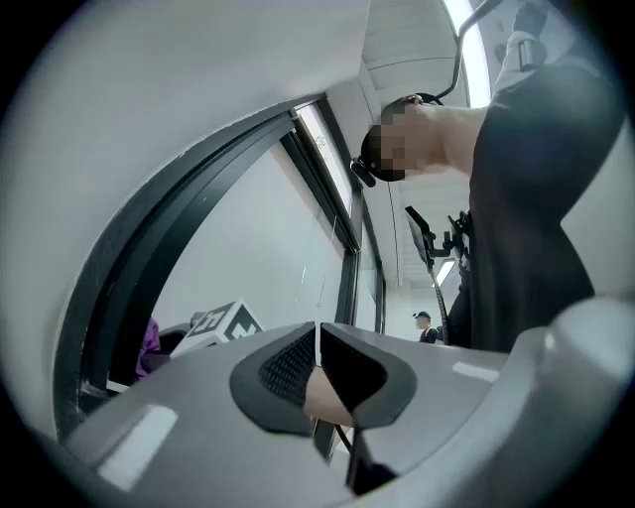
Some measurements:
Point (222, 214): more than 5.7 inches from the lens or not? yes
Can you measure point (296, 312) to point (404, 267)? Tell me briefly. ~128.4 inches
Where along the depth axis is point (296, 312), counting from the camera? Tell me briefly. Approximately 21.0 inches.
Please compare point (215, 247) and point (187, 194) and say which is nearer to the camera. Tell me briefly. Point (187, 194), by the look of it.
